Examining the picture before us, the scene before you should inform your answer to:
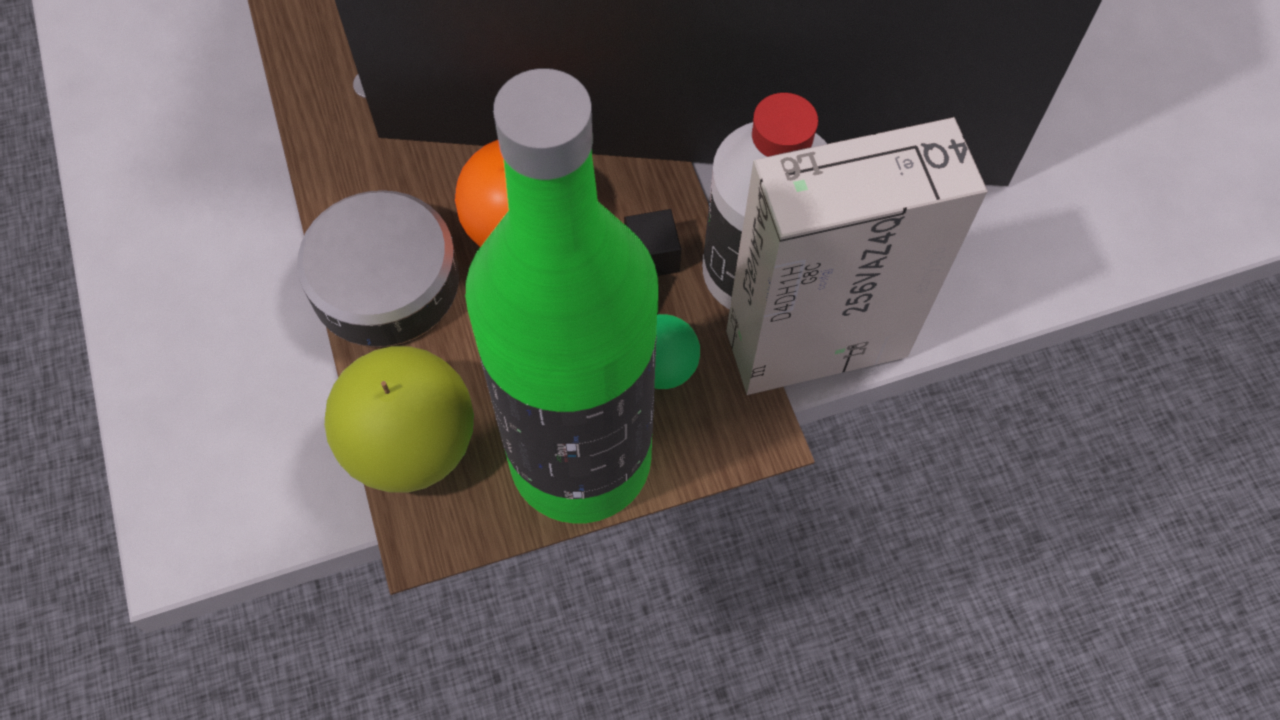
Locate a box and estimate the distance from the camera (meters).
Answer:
[848,251], 0.536 meters

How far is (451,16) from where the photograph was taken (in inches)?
24.62

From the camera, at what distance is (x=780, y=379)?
0.65 meters

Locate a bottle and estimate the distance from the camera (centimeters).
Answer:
(564, 313), 43.9 centimeters

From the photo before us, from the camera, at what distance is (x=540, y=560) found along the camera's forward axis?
153.4cm

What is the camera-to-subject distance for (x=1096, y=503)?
1.57 metres

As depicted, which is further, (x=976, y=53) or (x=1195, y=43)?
(x=1195, y=43)

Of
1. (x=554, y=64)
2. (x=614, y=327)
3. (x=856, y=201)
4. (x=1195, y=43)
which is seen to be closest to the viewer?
(x=614, y=327)

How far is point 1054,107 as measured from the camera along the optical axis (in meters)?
0.75

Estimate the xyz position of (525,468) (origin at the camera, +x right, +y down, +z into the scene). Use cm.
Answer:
(-5.5, 5.2, 57.5)

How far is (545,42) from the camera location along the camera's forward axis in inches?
25.09

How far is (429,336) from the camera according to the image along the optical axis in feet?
2.21

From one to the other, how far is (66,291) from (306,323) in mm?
1194

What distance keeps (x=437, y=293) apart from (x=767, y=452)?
0.648 ft

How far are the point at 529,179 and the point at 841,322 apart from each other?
26.2 centimetres

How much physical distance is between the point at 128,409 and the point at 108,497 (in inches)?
39.83

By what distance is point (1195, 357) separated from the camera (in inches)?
65.46

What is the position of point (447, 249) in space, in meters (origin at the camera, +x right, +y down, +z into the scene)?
(-0.105, -0.060, 0.658)

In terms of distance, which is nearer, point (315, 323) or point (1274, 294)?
point (315, 323)
